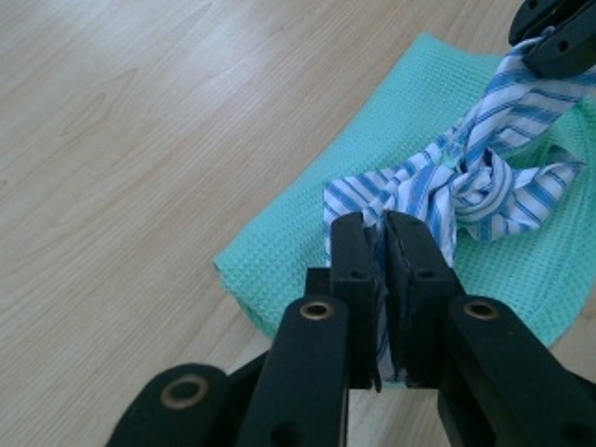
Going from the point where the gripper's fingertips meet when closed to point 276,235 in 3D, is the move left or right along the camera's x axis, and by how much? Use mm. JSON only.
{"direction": "left", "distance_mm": 27}

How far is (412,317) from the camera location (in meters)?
0.07

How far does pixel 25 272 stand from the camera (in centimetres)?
20.6

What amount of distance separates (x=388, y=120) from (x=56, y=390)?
7.45 inches

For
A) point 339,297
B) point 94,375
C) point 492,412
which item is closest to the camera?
point 492,412

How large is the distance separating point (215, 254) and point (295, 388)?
142mm

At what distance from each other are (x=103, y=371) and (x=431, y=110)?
0.19 metres

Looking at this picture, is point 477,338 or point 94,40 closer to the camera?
point 477,338

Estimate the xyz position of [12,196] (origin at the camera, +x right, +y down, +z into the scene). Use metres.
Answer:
(-0.153, -0.015, 0.231)

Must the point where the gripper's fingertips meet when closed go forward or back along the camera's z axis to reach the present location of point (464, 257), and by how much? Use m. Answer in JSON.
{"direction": "forward", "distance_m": 0.043}

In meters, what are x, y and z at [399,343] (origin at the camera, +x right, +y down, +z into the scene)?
(0.020, 0.024, 0.078)

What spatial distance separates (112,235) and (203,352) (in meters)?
0.08

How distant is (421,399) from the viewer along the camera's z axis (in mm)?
146

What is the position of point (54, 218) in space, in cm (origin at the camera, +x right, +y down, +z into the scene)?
(-12.4, -0.2, 21.8)

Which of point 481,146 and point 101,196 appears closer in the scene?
point 481,146

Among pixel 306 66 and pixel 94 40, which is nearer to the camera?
pixel 306 66

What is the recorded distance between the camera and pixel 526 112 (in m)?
0.13

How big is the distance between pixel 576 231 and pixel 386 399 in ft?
0.34

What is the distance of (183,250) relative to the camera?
0.641 feet

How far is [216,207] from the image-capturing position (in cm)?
20.3

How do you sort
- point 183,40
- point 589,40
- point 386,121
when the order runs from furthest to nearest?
point 183,40, point 386,121, point 589,40

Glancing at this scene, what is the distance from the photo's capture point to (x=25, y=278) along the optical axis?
20.5 centimetres

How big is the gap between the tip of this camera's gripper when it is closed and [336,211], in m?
0.04

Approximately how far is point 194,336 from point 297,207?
70mm

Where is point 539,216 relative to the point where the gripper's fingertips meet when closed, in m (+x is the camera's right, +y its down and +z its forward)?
(0.068, -0.010, 0.028)

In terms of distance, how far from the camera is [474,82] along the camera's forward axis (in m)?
0.19

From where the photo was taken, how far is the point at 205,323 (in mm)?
176
